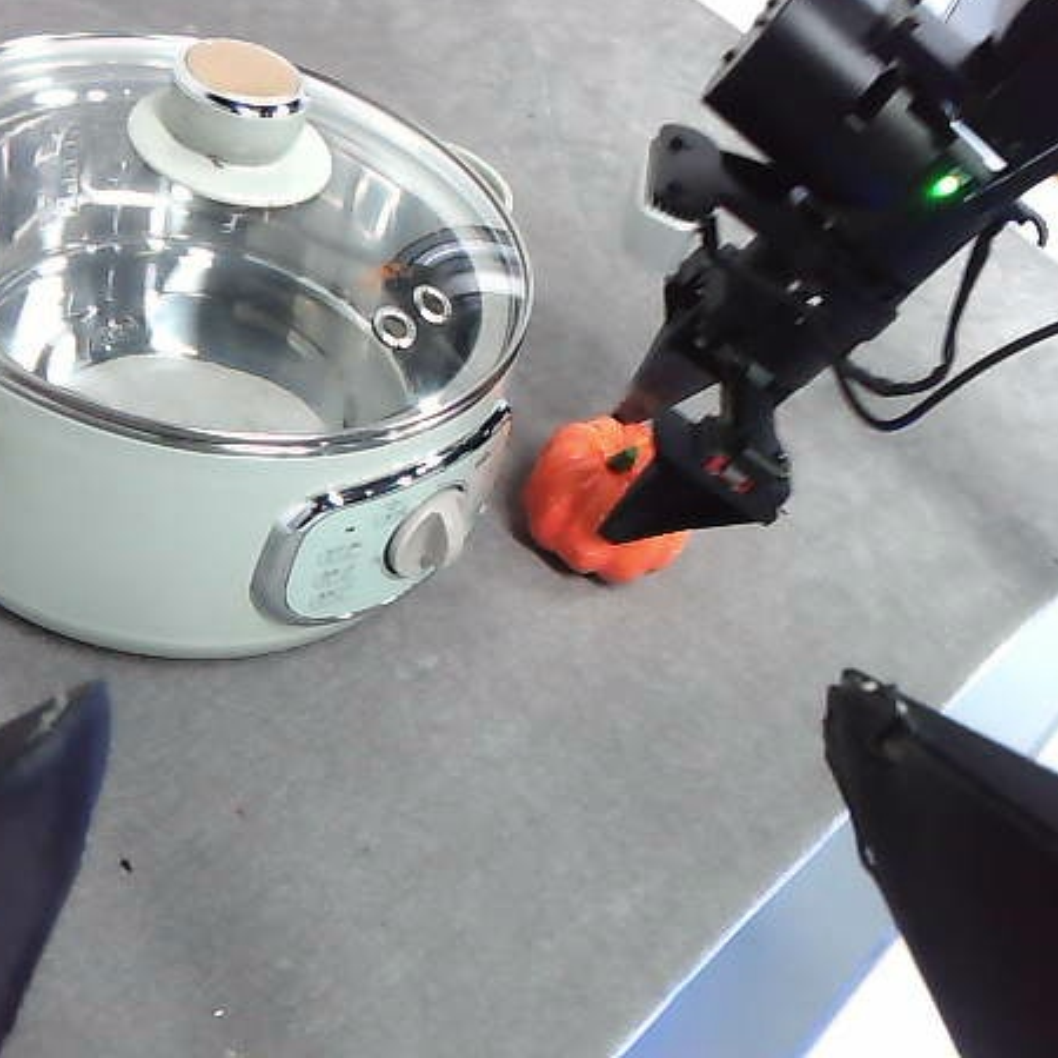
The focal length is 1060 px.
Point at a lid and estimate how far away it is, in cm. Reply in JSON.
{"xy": [250, 295], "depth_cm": 48.1}
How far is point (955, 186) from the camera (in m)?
0.361
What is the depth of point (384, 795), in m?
0.413
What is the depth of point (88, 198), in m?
0.441
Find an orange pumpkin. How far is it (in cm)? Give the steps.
Position in the image: (588, 464)
Endpoints: (570, 423), (626, 580)
Apparent size = sqrt((626 - 570)^2 + (580 - 423)^2) = 167 px
Real size: about 8.0 cm
Distance from the camera = focal length * real size / apparent size = 1060 * 8.0 / 167 = 50.8 cm
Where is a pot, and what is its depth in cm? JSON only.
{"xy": [186, 311], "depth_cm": 49.5}
